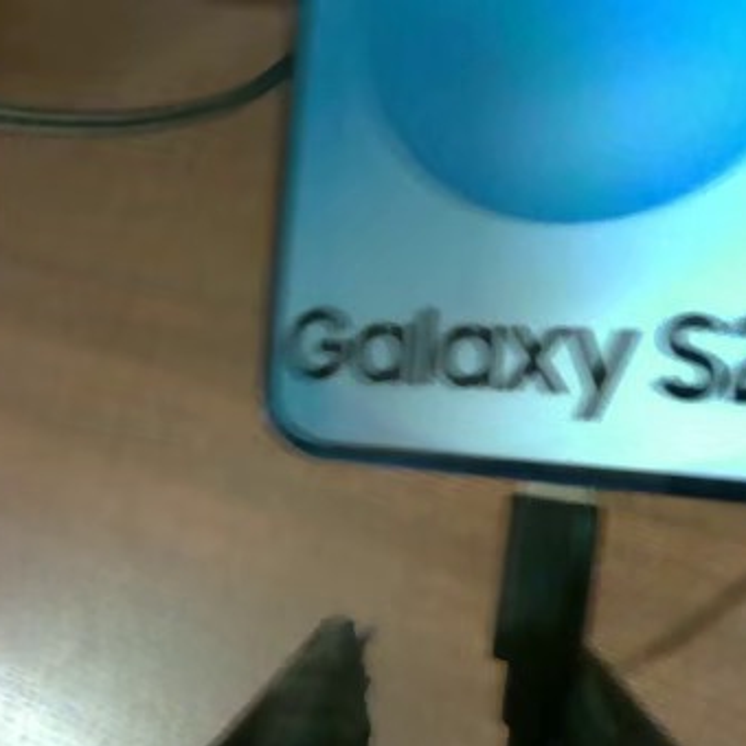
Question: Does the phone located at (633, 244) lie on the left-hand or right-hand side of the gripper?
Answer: right

